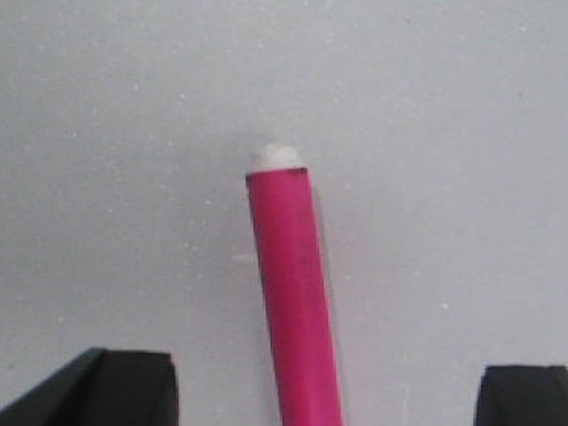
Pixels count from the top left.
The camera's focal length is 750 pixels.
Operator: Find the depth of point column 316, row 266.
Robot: 18.2 cm
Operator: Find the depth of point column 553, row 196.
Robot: 18.9 cm
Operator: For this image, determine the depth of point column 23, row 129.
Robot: 20.2 cm
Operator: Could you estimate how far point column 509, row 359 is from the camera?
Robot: 19.0 cm
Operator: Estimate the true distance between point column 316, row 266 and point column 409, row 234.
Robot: 2.8 cm
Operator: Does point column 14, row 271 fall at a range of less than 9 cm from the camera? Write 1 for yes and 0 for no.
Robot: 0
